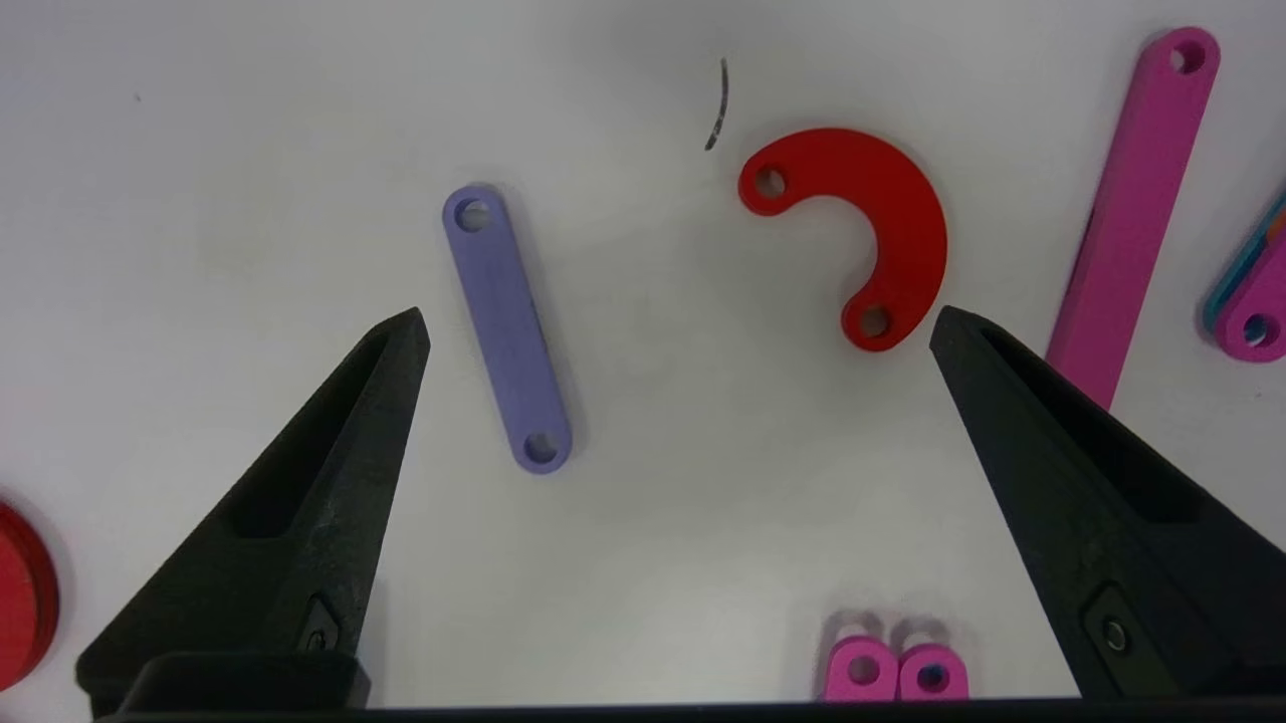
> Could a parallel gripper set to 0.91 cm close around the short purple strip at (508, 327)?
No
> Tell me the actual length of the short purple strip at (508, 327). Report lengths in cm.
Roughly 8.8 cm.
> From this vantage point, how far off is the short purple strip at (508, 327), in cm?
Somewhere near 19.2 cm.
